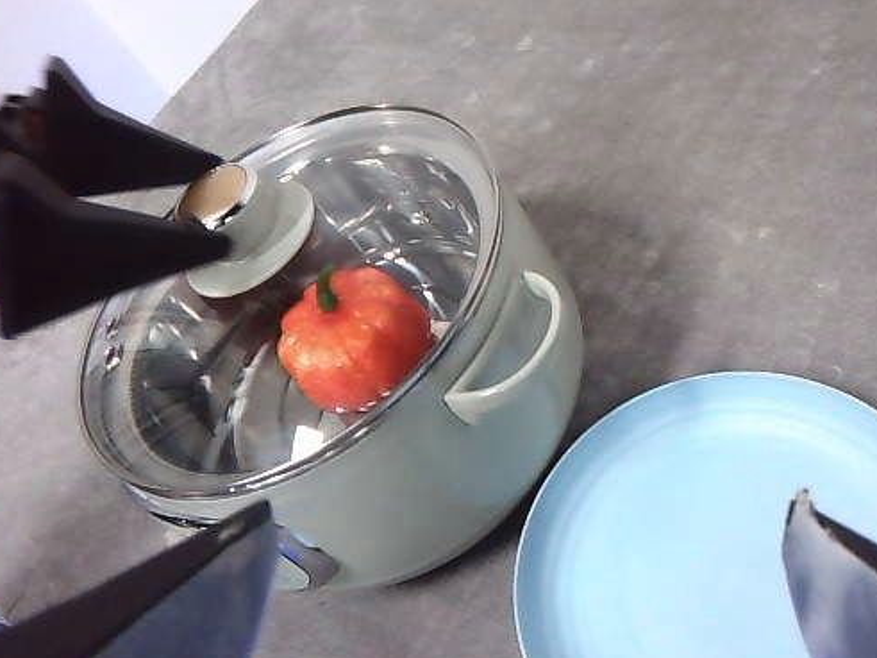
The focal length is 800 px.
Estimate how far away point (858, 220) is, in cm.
45.3
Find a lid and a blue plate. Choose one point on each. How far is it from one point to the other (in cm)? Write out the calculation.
Lid: pixel (193, 412), depth ~ 41.8 cm
Blue plate: pixel (667, 655), depth ~ 36.4 cm
Difference in the image plane ~ 25.9 cm
Depth difference = 41.8 - 36.4 = 5.4 cm
Total distance = sqrt(difference in the image plane**2 + depth difference**2) = sqrt(25.9**2 + 5.4**2) = 26.5 cm
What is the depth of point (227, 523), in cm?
11.5
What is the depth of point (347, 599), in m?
0.448
